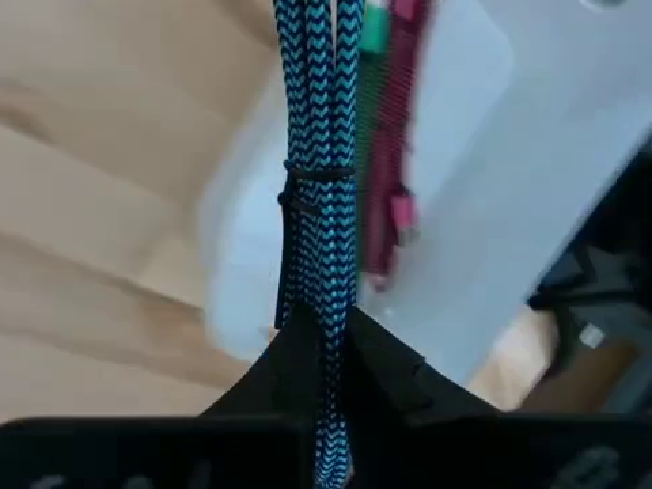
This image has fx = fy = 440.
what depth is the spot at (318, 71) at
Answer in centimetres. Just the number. 8.6
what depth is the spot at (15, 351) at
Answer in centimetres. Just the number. 19.6
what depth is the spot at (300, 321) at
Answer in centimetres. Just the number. 9.5
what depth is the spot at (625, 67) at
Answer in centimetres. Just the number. 21.8
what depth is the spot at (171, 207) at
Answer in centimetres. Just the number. 20.2
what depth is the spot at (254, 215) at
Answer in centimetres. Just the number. 22.1
